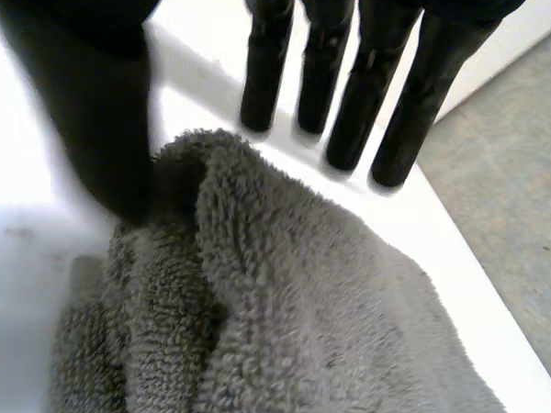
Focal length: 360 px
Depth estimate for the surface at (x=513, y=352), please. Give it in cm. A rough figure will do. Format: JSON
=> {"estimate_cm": 45}
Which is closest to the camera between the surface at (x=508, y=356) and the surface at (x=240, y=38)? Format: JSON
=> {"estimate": "surface at (x=508, y=356)"}
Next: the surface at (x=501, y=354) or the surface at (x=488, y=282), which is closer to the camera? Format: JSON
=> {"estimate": "surface at (x=501, y=354)"}
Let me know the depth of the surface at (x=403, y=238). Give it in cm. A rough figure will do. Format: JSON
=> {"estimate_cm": 47}
